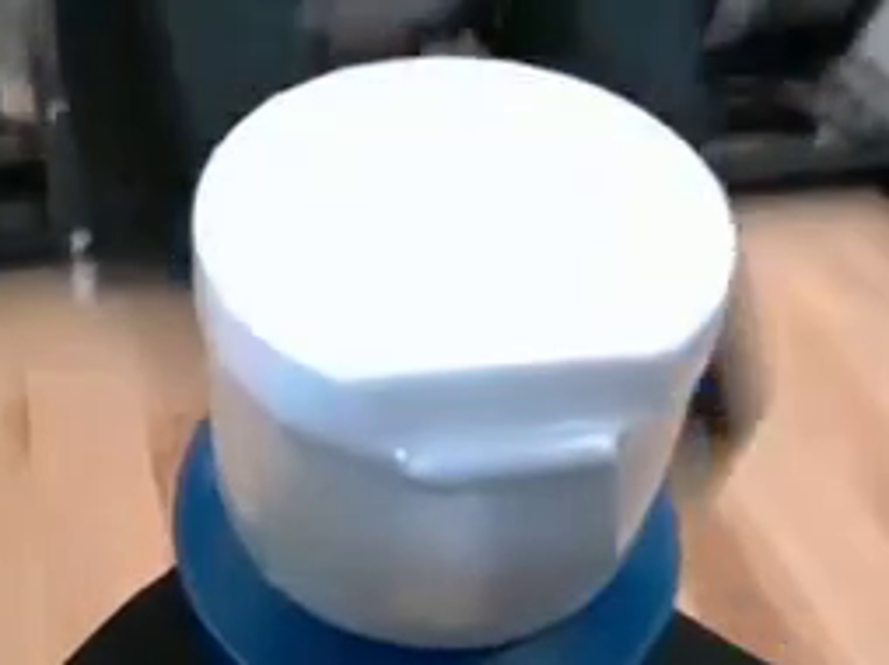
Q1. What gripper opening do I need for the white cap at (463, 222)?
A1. roughly 0.026 m

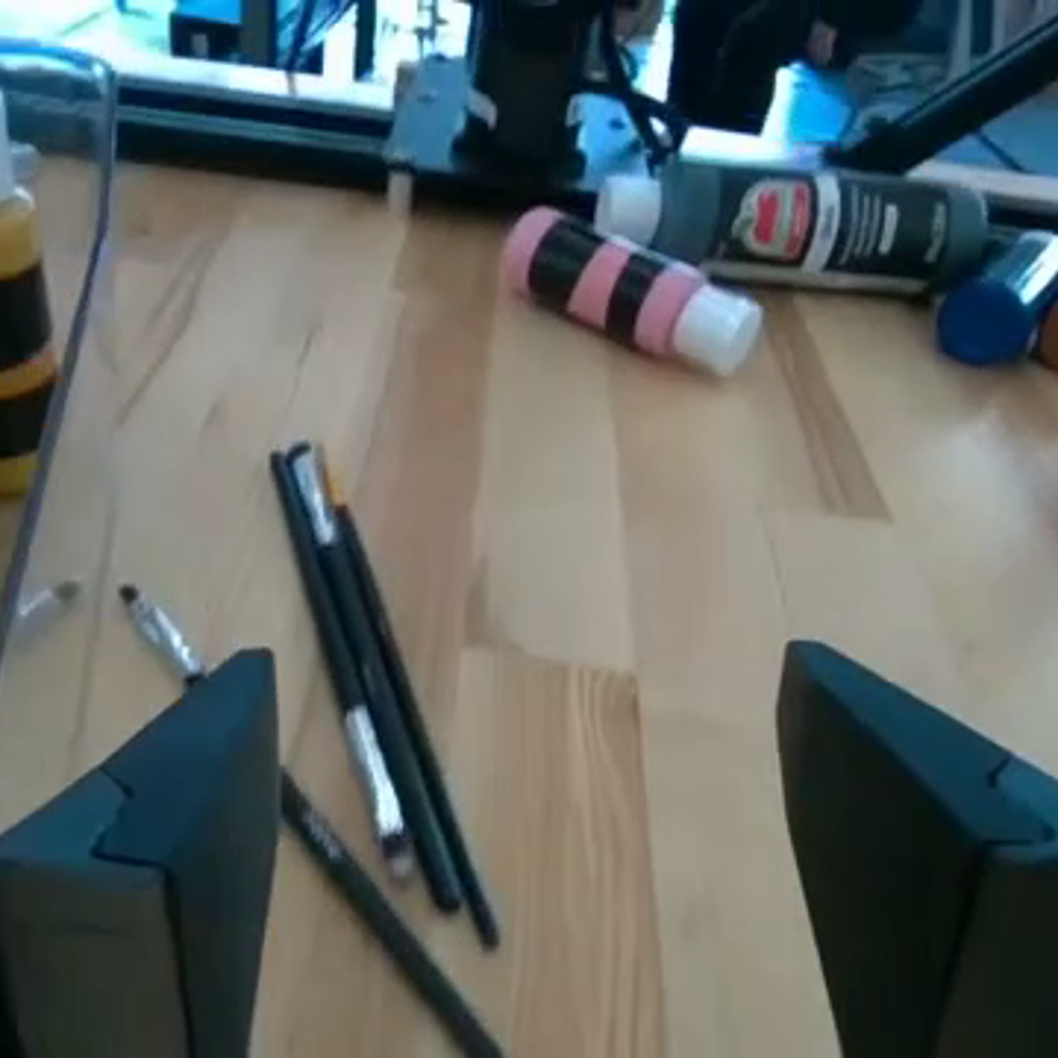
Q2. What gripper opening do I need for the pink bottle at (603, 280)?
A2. roughly 0.033 m

